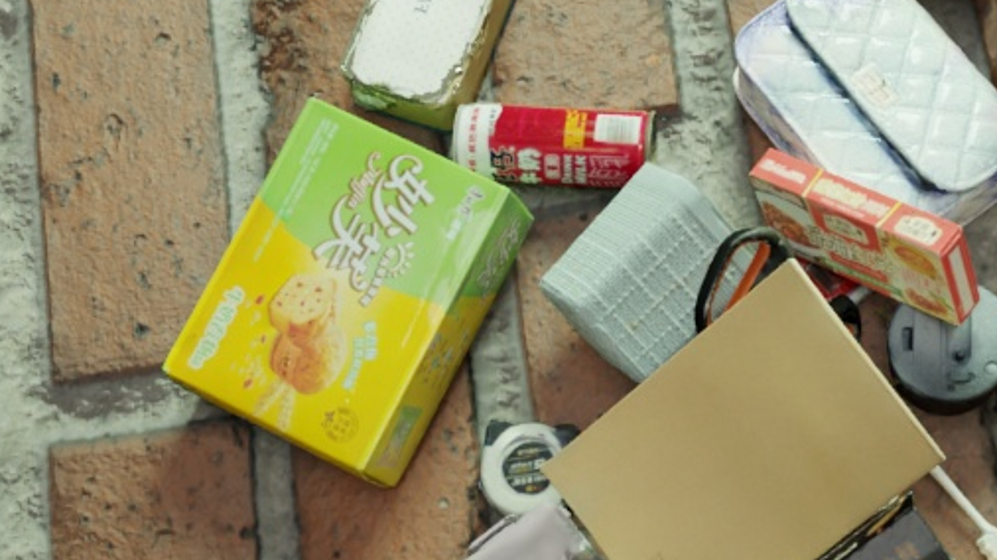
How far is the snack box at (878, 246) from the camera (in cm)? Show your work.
Opposite edges: (751, 184), (977, 281)
True span across the line of sight: about 15.5 cm
Span in pixels = sqrt((977 - 751)^2 + (281 - 184)^2) = 246 px
Focal length: about 1810 px
Distance = focal length * true span / span in pixels = 1810 * 15.5 / 246 = 114.0 cm
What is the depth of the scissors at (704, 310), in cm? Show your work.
Opposite edges: (559, 310), (858, 284)
True span across the line of sight: about 19.2 cm
Span in pixels = sqrt((858 - 559)^2 + (310 - 284)^2) = 300 px
Distance = focal length * true span / span in pixels = 1810 * 19.2 / 300 = 115.8 cm
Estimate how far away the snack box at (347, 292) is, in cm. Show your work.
Opposite edges: (423, 147), (273, 432)
True span across the line of sight: about 21.0 cm
Span in pixels = sqrt((423 - 273)^2 + (432 - 147)^2) = 322 px
Distance = focal length * true span / span in pixels = 1810 * 21.0 / 322 = 118.0 cm
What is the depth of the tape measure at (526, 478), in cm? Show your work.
Opposite edges: (485, 438), (574, 438)
True span across the line of sight: about 5.8 cm
Span in pixels = 574 - 485 = 89 px
Distance = focal length * true span / span in pixels = 1810 * 5.8 / 89 = 118.0 cm
